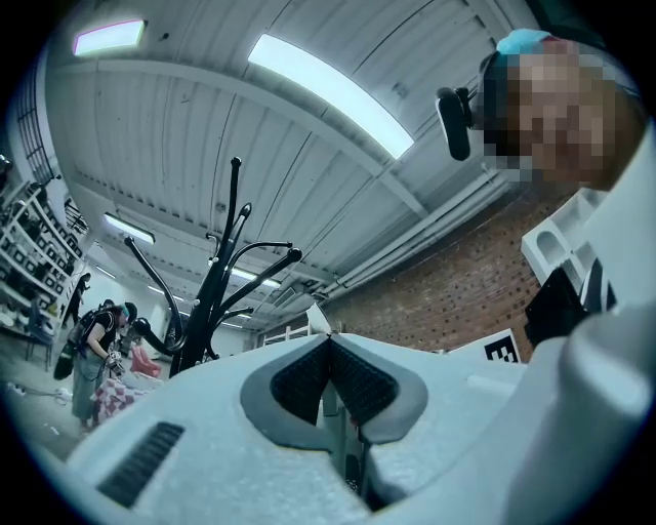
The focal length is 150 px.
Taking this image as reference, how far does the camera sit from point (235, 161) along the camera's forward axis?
0.26m

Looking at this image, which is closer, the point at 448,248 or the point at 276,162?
the point at 276,162

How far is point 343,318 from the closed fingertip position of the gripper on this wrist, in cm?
282.9

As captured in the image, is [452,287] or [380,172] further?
[452,287]

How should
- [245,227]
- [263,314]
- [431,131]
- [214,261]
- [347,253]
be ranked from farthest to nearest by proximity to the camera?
[263,314], [347,253], [245,227], [431,131], [214,261]

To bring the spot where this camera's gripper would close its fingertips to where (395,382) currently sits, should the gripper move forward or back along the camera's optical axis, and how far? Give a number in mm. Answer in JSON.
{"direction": "back", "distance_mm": 59}

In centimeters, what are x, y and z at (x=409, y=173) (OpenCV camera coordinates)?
(86.7, -90.7, 144.1)

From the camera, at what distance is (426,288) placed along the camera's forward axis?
1668 mm

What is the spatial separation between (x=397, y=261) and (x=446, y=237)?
0.71 m

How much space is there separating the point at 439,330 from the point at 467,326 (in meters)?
0.31

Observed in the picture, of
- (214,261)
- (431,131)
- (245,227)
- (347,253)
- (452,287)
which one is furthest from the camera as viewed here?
(347,253)

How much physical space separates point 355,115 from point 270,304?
3901mm

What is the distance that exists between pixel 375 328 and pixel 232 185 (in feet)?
7.65

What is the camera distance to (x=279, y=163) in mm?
1358

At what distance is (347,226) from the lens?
2.05 m

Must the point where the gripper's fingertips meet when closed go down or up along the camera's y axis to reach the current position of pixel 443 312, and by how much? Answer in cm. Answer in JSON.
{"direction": "down", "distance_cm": 53.8}

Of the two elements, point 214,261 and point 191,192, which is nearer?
point 214,261

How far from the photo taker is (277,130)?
1.10 metres

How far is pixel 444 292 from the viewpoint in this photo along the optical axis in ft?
4.85

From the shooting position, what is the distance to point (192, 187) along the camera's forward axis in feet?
4.68

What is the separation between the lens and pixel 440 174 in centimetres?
139.7

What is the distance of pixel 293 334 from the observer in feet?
8.94

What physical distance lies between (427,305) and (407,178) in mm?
1453

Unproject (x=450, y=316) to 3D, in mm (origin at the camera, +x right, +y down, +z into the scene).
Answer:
(1282, 617, 1334)

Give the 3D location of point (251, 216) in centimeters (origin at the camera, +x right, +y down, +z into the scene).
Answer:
(-101.2, -54.1, 187.9)

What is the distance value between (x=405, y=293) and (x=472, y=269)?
34.02 inches

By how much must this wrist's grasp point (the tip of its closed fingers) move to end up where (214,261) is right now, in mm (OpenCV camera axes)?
(-244, -45, 169)
